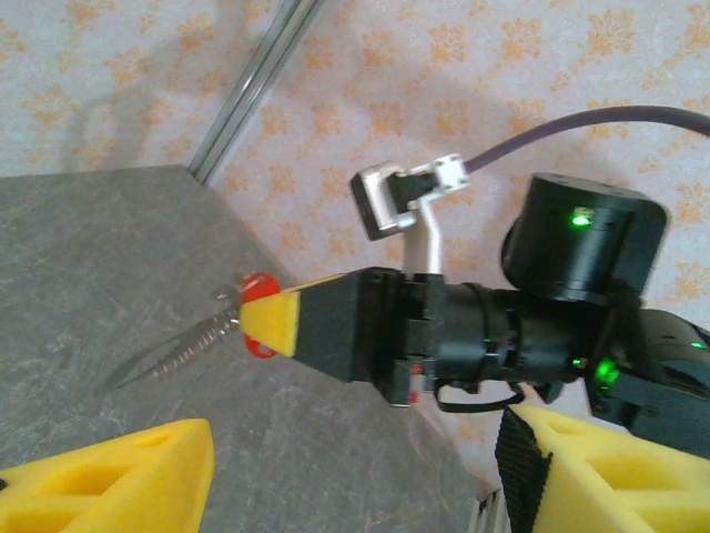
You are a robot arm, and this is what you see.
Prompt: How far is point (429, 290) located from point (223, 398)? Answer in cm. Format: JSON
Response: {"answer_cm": 35}

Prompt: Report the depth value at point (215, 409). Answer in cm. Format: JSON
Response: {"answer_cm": 47}

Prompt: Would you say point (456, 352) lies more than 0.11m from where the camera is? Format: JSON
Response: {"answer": true}

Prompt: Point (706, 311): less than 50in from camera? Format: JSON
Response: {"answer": true}

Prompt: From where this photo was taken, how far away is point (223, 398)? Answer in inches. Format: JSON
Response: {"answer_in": 19}

